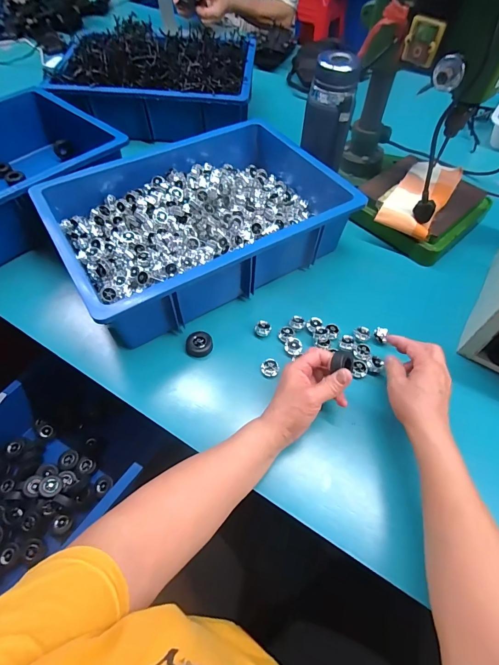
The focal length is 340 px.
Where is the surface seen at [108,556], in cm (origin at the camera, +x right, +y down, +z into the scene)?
(-11.5, 18.2, 27.4)

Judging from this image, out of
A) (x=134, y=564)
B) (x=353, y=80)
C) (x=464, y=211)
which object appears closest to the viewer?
(x=134, y=564)

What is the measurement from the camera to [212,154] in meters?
0.70

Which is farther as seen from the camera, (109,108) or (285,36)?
(285,36)

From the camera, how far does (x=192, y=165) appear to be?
65.9 cm

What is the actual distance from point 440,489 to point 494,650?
0.379 feet

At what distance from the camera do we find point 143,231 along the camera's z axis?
1.901ft

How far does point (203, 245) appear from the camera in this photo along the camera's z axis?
583 mm

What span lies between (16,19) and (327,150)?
1.46 m

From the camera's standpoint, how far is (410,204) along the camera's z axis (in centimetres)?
59.8

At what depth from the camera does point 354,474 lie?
1.343 feet

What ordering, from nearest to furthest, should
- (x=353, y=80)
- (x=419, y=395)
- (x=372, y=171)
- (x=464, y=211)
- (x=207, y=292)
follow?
(x=419, y=395) < (x=207, y=292) < (x=353, y=80) < (x=464, y=211) < (x=372, y=171)

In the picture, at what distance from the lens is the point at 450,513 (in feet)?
1.02

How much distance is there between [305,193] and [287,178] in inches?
1.98

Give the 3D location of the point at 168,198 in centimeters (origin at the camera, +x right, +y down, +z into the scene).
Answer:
(-14.4, -23.9, 60.0)

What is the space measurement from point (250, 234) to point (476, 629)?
1.765ft

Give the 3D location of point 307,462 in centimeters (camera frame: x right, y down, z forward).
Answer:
(7.1, 15.8, 40.9)

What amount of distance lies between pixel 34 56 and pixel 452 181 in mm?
1376

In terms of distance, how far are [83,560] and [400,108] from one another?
91.9 cm

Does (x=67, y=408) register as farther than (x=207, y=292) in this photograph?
Yes

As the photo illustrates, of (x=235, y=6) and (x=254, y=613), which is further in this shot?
(x=235, y=6)

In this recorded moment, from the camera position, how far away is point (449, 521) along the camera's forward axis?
310mm

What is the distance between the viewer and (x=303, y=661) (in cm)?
47.0
